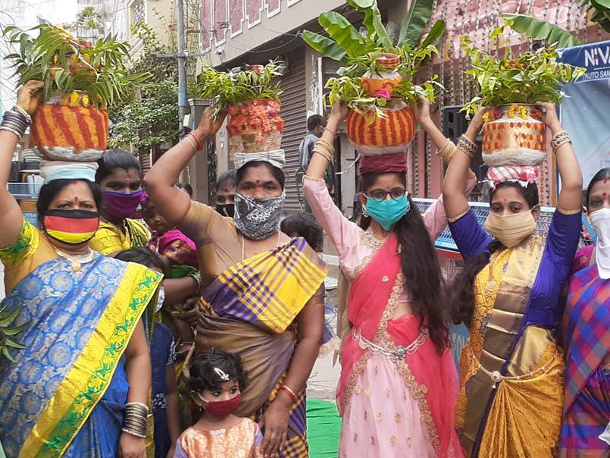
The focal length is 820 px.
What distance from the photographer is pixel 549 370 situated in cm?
346

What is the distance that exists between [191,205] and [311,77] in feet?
41.2

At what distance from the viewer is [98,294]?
3.19m

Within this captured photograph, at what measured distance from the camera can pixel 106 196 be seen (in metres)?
4.18

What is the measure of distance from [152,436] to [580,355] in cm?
179

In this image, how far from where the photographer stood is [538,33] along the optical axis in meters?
8.89

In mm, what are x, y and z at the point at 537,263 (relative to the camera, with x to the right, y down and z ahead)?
(992, 147, 3514)

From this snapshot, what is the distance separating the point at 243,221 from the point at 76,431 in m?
1.17

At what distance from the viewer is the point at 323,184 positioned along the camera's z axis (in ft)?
12.4

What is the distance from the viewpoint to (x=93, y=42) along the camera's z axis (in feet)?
11.4

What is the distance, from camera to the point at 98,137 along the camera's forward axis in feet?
10.8

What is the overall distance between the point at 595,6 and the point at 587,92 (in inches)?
35.0

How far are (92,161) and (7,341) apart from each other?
31.8 inches

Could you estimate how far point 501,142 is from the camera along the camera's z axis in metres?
3.52

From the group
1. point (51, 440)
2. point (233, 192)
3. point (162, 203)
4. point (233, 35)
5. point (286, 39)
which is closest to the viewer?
point (51, 440)

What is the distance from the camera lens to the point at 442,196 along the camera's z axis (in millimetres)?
3898

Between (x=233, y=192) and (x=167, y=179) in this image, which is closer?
(x=167, y=179)

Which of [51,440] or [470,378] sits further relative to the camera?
[470,378]

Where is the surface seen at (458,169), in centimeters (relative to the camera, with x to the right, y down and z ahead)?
(70, -27, 376)

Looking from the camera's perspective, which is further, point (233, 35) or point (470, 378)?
point (233, 35)

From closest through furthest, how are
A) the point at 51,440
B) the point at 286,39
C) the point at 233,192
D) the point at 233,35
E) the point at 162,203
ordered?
the point at 51,440, the point at 162,203, the point at 233,192, the point at 286,39, the point at 233,35

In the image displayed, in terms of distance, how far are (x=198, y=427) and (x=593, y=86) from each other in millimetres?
6196

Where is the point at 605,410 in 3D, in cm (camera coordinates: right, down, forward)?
(122, 73, 333)
